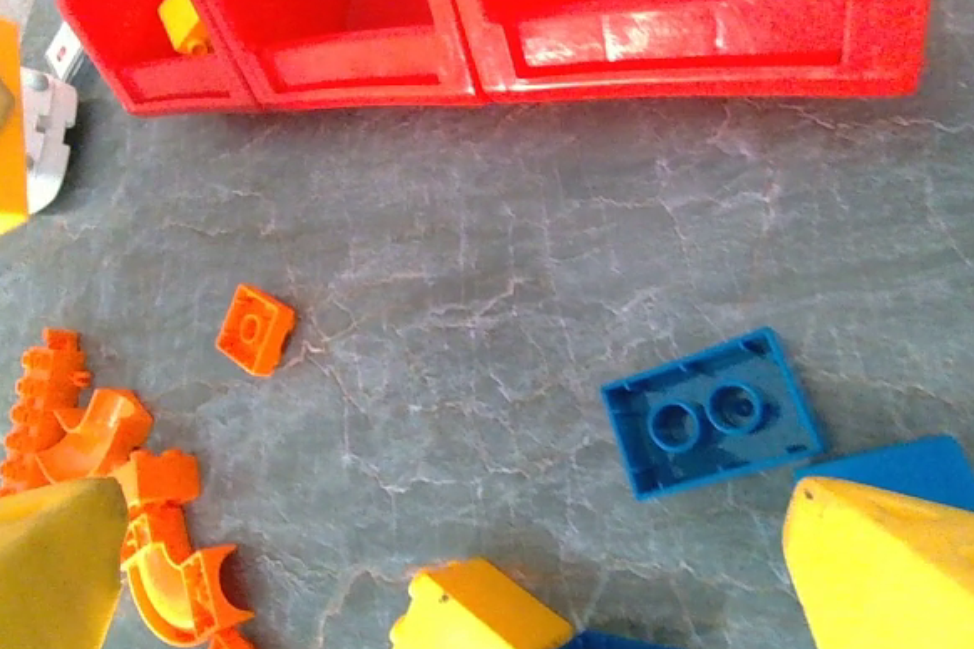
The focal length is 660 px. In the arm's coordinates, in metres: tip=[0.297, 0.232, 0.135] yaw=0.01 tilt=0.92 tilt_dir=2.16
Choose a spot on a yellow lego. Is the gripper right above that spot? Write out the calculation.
Yellow lego: pixel (479, 619)
Spot straight below the gripper: (676, 482)
Error right in the picture ≈ -0.055 m
Error up in the picture ≈ -0.038 m
Picture right, in the arm's axes = (cos(yaw), sin(yaw)) = (cos(0.01), sin(0.01)) = (1.000, 0.010)
Picture up, in the arm's axes = (-sin(yaw), cos(yaw)) = (-0.010, 1.000)
Move = error right × picture right + error up × picture up = -0.055 × (1.000, 0.010) + (-0.038) × (-0.010, 1.000) = (-0.055, -0.039) m
Target = tip + move = (0.297, 0.232) + (-0.055, -0.039) = (0.242, 0.193) m
Length of the move = √((-0.055)² + (-0.039)²) = 0.067 m
Lined up (within 0.02 m)? 0.067 ≥ 0.02, so no
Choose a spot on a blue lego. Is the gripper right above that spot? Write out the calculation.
Blue lego: pixel (708, 413)
Spot straight below the gripper: (676, 482)
Error right in the picture ≈ 0.010 m
Error up in the picture ≈ 0.017 m
Picture right, in the arm's axes = (cos(yaw), sin(yaw)) = (cos(0.01), sin(0.01)) = (1.000, 0.010)
Picture up, in the arm's axes = (-sin(yaw), cos(yaw)) = (-0.010, 1.000)
Move = error right × picture right + error up × picture up = 0.010 × (1.000, 0.010) + 0.017 × (-0.010, 1.000) = (0.010, 0.017) m
Target = tip + move = (0.297, 0.232) + (0.010, 0.017) = (0.307, 0.249) m
Length of the move = √(0.010² + 0.017²) = 0.01972 m
Lined up (within 0.02 m)? 0.01972 < 0.02, so yes
